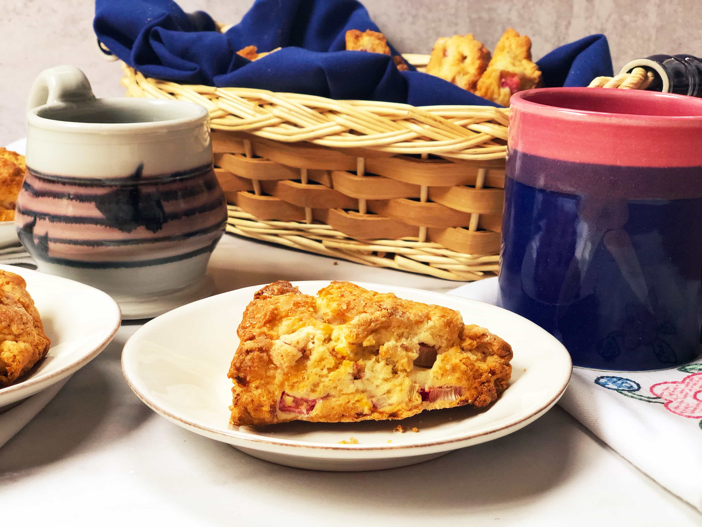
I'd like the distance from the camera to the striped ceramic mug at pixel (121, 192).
about 45.7 centimeters
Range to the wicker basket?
about 52.6 centimeters
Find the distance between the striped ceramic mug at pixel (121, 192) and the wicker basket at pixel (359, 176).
about 12.6 centimeters
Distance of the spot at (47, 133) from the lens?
about 45.4 centimeters
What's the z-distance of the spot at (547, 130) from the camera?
about 41.1 centimeters
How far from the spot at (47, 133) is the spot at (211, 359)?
about 12.8 centimeters
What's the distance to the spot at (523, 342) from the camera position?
about 41.4 centimeters
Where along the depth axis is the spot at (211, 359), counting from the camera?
about 41.5 centimeters
